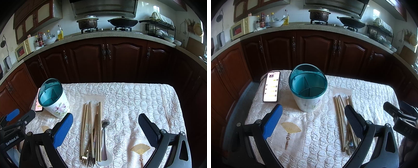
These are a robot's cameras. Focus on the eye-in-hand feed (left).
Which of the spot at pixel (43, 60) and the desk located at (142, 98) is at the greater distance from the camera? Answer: spot at pixel (43, 60)
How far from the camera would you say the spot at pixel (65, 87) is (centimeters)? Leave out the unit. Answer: 38.4
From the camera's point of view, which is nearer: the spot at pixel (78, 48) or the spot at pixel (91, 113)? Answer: spot at pixel (91, 113)
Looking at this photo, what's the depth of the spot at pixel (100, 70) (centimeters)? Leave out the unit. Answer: 81.9
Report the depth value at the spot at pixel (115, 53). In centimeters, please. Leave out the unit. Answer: 67.8
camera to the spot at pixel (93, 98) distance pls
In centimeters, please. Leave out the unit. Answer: 35.9
